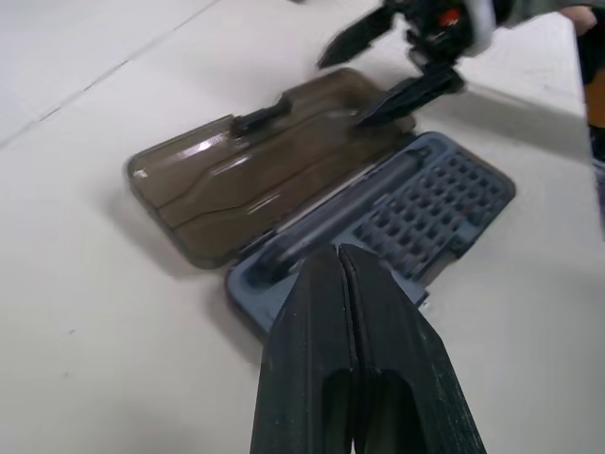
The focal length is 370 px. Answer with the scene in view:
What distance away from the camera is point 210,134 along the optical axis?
25.2cm

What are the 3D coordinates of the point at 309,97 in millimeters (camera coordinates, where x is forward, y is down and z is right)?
(288, -101, 5)

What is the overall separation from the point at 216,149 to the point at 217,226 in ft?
0.20

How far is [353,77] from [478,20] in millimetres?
96

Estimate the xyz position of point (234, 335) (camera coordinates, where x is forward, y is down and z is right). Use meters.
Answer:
(0.184, 0.052, -0.034)

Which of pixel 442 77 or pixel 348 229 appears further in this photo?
pixel 442 77

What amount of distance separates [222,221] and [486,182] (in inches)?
6.96

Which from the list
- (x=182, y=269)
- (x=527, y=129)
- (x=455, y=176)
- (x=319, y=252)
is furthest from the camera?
(x=527, y=129)

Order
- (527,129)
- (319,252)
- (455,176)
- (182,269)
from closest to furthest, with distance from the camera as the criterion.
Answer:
1. (319,252)
2. (182,269)
3. (455,176)
4. (527,129)

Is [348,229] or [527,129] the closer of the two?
[348,229]

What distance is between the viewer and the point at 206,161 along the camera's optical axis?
0.24m

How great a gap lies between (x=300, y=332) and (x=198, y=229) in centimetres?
15.8

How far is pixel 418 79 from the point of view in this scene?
26.7 centimetres

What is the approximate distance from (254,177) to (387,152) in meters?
0.10

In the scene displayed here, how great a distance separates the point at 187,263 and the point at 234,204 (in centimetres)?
4.4

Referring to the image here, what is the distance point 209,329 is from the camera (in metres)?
0.18

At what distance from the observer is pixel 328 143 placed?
264mm

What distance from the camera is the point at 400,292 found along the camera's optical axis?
2.94 inches

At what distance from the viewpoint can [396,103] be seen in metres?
0.27

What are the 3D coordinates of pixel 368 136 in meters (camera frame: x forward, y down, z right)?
(0.272, -0.068, 0.047)

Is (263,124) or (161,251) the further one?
(263,124)

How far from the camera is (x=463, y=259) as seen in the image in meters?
0.23

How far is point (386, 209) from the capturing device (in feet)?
0.73
